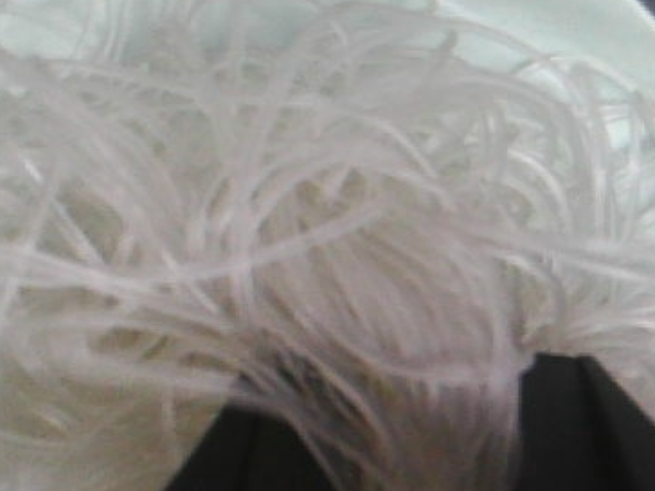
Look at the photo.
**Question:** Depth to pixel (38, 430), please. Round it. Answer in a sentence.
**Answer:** It's about 13 centimetres away.

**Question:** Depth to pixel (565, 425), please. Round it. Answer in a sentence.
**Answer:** It's about 10 centimetres away.

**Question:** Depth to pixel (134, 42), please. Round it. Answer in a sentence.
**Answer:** It's about 14 centimetres away.

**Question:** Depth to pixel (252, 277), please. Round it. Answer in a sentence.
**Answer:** It's about 11 centimetres away.

